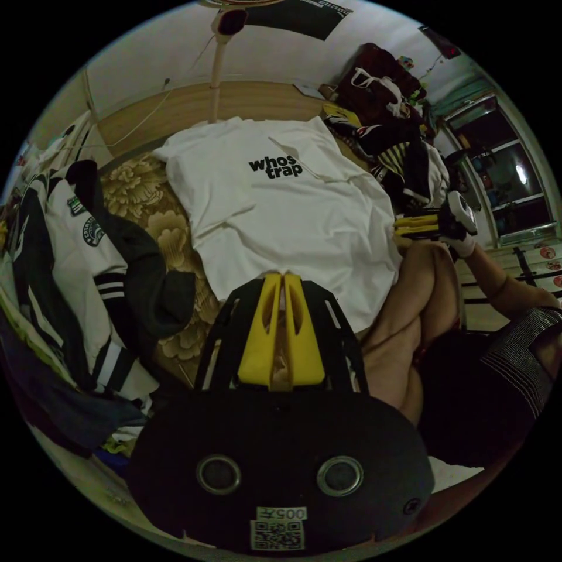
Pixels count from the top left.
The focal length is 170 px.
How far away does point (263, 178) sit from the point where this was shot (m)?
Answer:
0.369 meters.
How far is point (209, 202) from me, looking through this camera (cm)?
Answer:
31.0 centimeters.
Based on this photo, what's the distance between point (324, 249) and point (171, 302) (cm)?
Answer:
35.8 centimeters.
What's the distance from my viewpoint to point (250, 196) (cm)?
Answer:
35.3 centimeters.
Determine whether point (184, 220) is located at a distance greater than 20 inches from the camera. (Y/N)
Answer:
N.
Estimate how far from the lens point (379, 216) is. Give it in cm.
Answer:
46.1 centimeters.
